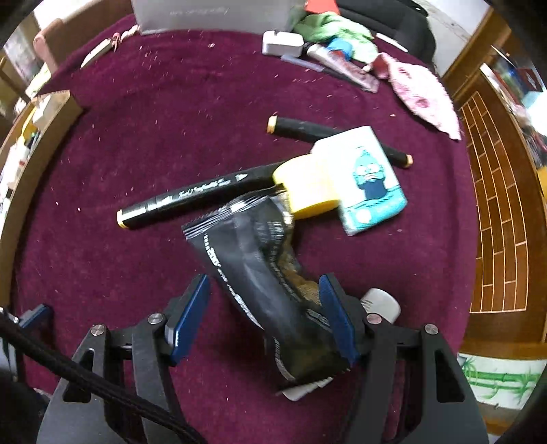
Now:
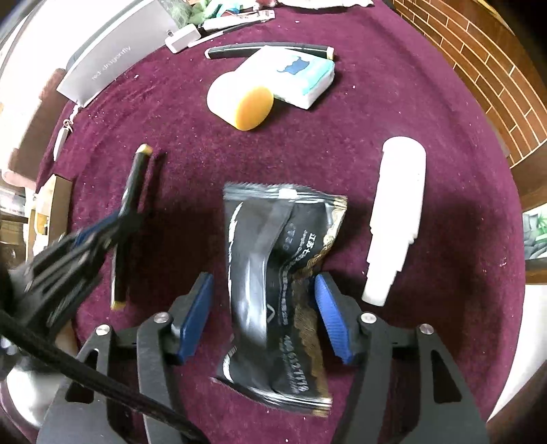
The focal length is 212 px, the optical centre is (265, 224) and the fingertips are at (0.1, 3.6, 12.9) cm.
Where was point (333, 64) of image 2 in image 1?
[402, 206]
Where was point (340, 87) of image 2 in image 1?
[389, 225]
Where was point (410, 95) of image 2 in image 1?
[431, 261]
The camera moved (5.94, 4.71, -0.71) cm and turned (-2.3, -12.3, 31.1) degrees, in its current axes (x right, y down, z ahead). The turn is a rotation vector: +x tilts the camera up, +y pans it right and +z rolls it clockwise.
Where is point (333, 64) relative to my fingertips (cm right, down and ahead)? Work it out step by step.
Match in image 1: (402, 206)
Lens distortion: large, but it has little effect on this depth
With the camera's turn undone = (402, 206) rotated by (2.3, 12.3, -31.1) degrees = (438, 99)
Shift in x = 438 - 333 = 105 px
Pixels from centre = 438 - 265 = 173 px
Depth = (focal length × move right - pixels from centre × move ahead) / shift = (212 × 5.94 - 173 × (-0.71)) / 105 = (1259.28 - (-122.83)) / 105 = 1382.11 / 105 = 13.2 cm
Right of the camera ≈ 5.6 cm
Down from the camera ≈ -13.4 cm
Offset = (right, down, depth) - fingertips = (5.6, -13.4, 13.2) - (0.1, 3.6, 12.9) = (5.5, -17.0, 0.3) cm
Between the fingers? no
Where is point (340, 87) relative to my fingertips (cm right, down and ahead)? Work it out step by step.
Match in image 1: (389, 225)
Lens distortion: large, but it has little effect on this depth
With the camera's turn undone = (389, 225) rotated by (2.3, 12.3, -31.1) degrees = (435, 128)
Shift in x = 435 - 340 = 95 px
Pixels from centre = 435 - 265 = 170 px
Depth = (focal length × move right - pixels from centre × move ahead) / shift = (212 × 5.94 - 170 × (-0.71)) / 95 = (1259.28 - (-120.7)) / 95 = 1379.98 / 95 = 14.5 cm
Right of the camera ≈ 6.4 cm
Down from the camera ≈ -11.7 cm
Offset = (right, down, depth) - fingertips = (6.4, -11.7, 14.5) - (0.1, 3.6, 12.9) = (6.3, -15.3, 1.6) cm
Between the fingers? no
